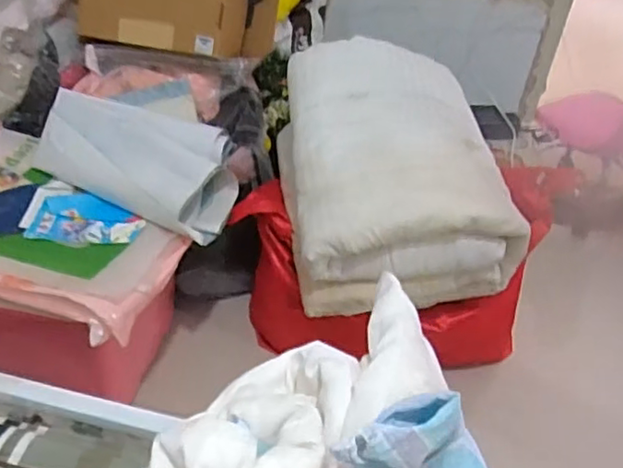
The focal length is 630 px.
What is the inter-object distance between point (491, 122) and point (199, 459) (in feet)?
4.58

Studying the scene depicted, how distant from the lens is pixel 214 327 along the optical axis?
4.830 ft

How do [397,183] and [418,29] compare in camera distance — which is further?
[418,29]

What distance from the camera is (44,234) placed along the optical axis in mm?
1079

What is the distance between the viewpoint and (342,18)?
1606 mm

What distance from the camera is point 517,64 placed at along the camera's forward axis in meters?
1.57

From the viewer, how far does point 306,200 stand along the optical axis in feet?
3.58

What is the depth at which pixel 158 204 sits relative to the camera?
3.623ft

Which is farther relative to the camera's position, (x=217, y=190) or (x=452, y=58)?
(x=452, y=58)

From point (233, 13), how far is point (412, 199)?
0.55 metres

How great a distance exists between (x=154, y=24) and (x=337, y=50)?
0.41 metres

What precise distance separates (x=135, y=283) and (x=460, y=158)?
61.0cm

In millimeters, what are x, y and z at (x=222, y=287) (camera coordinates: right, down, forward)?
(-209, 127, 1484)

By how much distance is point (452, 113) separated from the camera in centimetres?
123.6

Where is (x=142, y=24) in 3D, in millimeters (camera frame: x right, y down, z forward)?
(-356, -441, 1329)

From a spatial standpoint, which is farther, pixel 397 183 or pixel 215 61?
pixel 215 61

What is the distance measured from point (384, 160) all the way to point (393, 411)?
2.420ft

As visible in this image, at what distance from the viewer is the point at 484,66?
5.050 feet

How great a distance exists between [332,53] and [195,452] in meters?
0.97

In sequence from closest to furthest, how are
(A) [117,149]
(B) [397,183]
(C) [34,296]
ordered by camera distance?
(C) [34,296] < (B) [397,183] < (A) [117,149]

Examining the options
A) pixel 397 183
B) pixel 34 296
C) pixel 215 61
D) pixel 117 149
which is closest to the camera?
pixel 34 296

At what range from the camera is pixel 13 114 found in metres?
1.31

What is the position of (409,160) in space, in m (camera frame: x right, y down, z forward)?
(0.165, -0.124, 1.066)
